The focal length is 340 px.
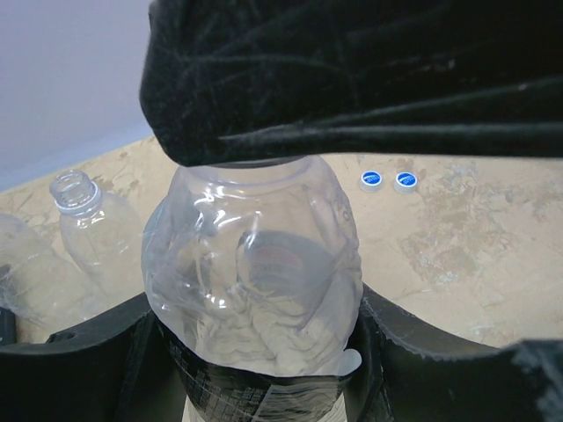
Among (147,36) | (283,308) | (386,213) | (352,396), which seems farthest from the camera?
(147,36)

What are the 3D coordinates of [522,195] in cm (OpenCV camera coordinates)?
(33.0, -2.5, 47.5)

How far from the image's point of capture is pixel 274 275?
7.0cm

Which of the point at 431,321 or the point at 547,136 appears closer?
the point at 547,136

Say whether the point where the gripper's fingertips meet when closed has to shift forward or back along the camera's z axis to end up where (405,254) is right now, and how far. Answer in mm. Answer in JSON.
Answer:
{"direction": "forward", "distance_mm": 280}

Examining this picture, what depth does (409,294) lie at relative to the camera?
0.395m

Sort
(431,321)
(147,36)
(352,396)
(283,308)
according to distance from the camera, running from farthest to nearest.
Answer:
(147,36), (431,321), (352,396), (283,308)

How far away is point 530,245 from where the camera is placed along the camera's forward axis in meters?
0.425

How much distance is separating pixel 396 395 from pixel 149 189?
20.67 inches

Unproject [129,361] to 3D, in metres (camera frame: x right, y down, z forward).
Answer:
(-0.034, 0.032, 0.074)

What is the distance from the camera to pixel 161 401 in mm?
94

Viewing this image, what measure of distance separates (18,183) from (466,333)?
2.268ft

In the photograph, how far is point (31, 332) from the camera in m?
0.393

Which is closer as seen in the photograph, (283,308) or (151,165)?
(283,308)

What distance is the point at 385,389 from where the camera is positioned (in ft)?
0.235

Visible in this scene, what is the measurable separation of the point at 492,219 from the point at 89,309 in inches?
20.25

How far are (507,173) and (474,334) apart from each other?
0.874 feet

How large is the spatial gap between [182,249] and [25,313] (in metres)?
0.340

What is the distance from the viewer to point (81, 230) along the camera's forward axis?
0.263 metres

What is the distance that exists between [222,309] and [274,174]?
0.030 metres

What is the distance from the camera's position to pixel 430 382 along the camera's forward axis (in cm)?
5.0

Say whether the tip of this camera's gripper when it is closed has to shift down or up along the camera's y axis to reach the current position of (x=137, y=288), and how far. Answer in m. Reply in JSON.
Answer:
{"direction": "down", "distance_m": 0.048}

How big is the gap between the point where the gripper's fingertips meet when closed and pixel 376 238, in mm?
322

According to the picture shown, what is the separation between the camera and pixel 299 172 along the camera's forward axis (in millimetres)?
75

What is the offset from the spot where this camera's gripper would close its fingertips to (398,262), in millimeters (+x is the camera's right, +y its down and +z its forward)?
(145, 36, 274)

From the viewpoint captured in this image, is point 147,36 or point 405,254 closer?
point 405,254

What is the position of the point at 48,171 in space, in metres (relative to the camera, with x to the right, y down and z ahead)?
(-0.404, -0.071, 0.575)
